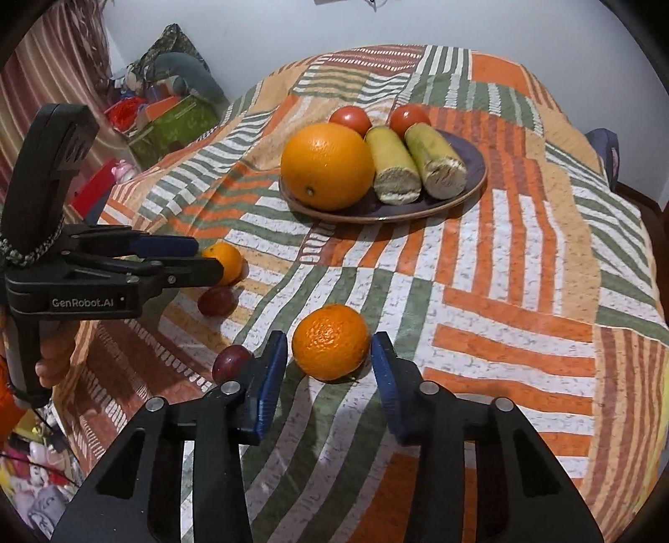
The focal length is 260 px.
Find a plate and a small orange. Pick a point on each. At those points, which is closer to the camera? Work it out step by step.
Plate: at (409, 211), depth: about 15.8 cm
Small orange: at (330, 340), depth: about 10.6 cm
Comparison: 10.6 < 15.8
Closer to the camera: small orange
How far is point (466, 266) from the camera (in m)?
0.14
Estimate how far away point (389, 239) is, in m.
0.17
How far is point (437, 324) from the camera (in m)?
0.13
